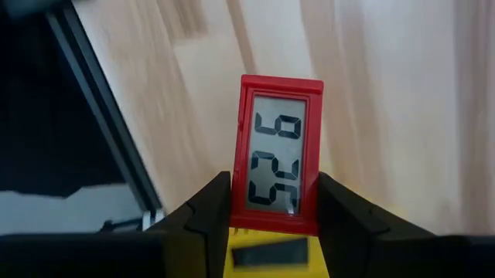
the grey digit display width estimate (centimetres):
2.0
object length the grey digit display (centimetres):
4.3
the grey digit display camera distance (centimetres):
9.6
